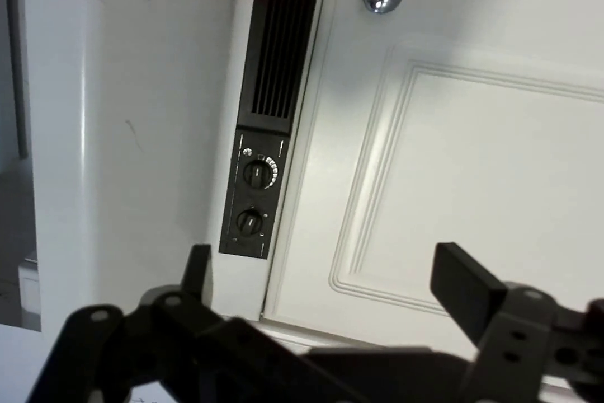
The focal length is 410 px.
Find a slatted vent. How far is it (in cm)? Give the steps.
Position in the image: (279, 20)
Edges: (260, 53), (300, 60)
Size in pixels = sqrt((300 - 260)**2 + (60 - 53)**2) = 41 px
True size ~ 3.5 cm
Depth = focal length * true size / size in pixels = 410 * 3.5 / 41 = 35.0 cm
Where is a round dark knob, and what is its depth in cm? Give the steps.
Position in the image: (257, 171)
Edges: (244, 174), (272, 174)
Size in pixels = 272 - 244 = 28 px
True size ~ 2.7 cm
Depth = focal length * true size / size in pixels = 410 * 2.7 / 28 = 39.5 cm
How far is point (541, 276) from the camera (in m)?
0.398
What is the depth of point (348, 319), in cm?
44.2
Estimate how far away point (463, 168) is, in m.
0.372
